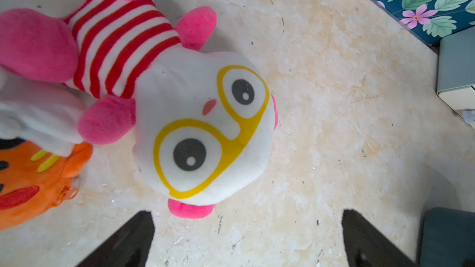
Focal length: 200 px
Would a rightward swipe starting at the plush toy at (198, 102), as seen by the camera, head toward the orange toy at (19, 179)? no
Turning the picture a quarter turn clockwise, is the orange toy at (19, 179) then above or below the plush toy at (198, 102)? above
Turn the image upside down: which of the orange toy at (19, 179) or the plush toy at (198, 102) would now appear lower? the plush toy
